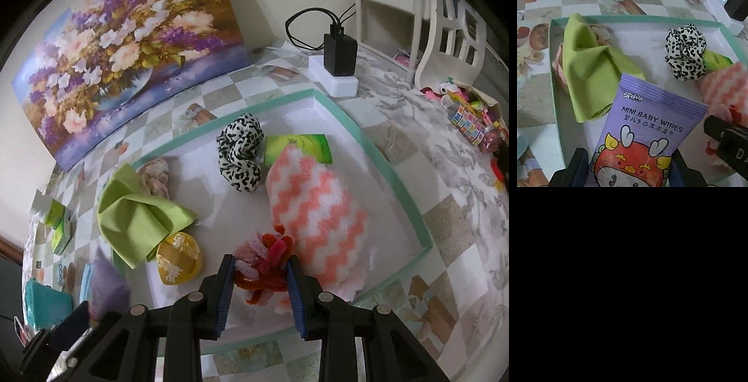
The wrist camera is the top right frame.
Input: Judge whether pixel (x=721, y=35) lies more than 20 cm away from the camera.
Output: Yes.
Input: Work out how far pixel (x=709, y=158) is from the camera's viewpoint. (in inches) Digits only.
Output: 8.3
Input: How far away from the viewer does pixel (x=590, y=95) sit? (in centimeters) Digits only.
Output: 18.6
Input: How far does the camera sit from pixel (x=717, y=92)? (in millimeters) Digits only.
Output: 233
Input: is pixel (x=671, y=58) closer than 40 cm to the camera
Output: Yes.
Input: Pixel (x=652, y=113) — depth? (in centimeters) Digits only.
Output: 11.5
